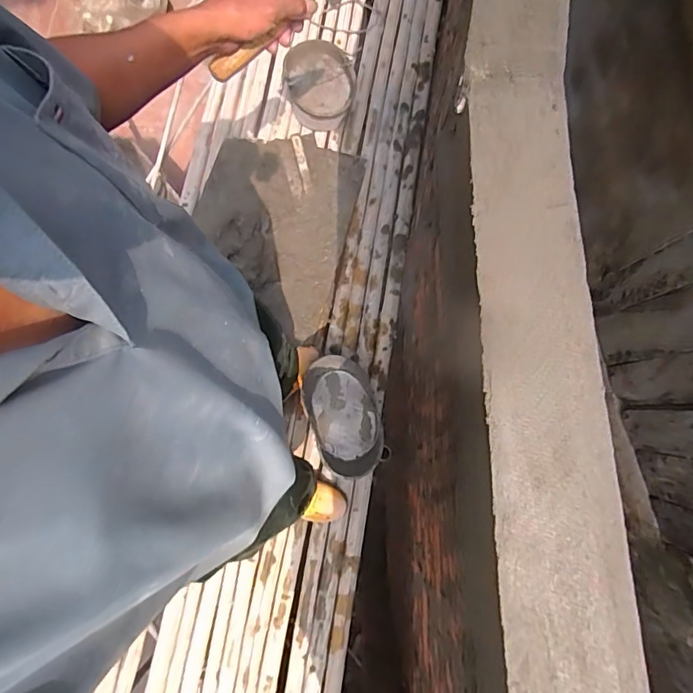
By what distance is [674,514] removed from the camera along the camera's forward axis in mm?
1563

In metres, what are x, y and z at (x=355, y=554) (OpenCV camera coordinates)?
(0.019, 0.536, 1.386)

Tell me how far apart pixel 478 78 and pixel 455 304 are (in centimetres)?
37.7

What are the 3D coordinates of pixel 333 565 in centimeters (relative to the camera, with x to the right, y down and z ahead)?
(-4.0, 56.6, 139.2)

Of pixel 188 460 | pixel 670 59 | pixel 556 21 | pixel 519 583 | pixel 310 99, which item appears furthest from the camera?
pixel 310 99

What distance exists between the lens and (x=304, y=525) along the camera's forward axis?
4.624ft

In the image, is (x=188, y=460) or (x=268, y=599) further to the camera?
(x=268, y=599)

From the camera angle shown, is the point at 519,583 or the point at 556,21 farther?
the point at 556,21

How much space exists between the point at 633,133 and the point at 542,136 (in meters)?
1.154

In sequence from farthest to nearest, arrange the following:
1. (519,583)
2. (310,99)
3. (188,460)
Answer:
(310,99) > (519,583) > (188,460)

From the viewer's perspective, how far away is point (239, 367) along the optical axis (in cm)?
36.7

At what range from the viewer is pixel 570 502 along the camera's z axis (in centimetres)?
47.3

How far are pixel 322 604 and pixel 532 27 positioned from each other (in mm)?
1380

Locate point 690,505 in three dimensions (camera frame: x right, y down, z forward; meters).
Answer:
(0.957, 0.424, 1.475)

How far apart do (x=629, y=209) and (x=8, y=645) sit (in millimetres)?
1683

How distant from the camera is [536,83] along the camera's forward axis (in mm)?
521

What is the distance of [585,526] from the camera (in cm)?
47.0

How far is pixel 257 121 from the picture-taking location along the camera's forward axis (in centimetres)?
159.5

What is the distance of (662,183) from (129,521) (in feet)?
4.850

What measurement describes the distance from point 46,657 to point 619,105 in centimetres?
181.4

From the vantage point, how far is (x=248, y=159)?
1508 millimetres

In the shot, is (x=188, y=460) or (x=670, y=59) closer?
(x=188, y=460)

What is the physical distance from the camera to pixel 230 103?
1.576 metres
